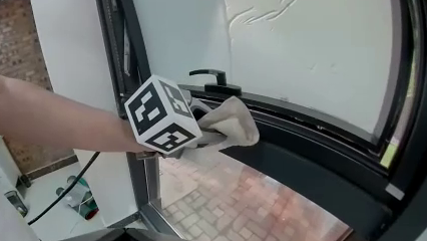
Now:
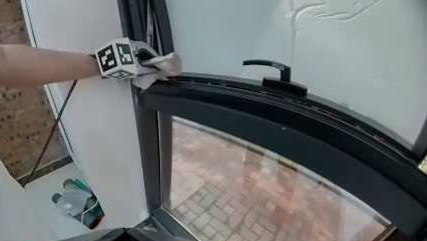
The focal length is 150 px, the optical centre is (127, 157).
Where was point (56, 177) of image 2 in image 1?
[62, 173]
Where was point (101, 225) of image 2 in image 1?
[96, 219]
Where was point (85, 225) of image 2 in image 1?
[82, 215]
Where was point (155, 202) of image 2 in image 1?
[143, 198]
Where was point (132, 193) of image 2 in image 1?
[120, 187]
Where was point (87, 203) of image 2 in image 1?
[85, 196]
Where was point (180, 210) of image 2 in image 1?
[171, 209]
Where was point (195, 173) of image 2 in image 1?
[190, 176]
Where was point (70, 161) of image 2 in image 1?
[76, 160]
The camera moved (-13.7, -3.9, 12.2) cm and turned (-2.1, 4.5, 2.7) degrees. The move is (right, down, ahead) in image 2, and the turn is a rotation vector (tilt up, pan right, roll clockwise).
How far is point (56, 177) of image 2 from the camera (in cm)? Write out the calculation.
In image 1: (62, 173)
Lens distortion: too large to triangulate
Depth by eye ~ 162.1 cm
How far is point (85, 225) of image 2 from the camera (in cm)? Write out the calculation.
In image 1: (82, 215)
Lens distortion: small
With the camera's turn undone = (82, 215) rotated by (2.1, -4.5, -2.7) degrees = (72, 213)
Disparity in x = 72 - 85 = -13 px
Pixels from centre = 72 - 127 = -55 px
Depth = (focal length * move right - pixels from centre * move ahead) / disparity = (150 * (-13.7) - (-55) * 12.2) / (-13) = (-2055 - (-671)) / (-13) = -1384 / (-13) = 106.5 cm
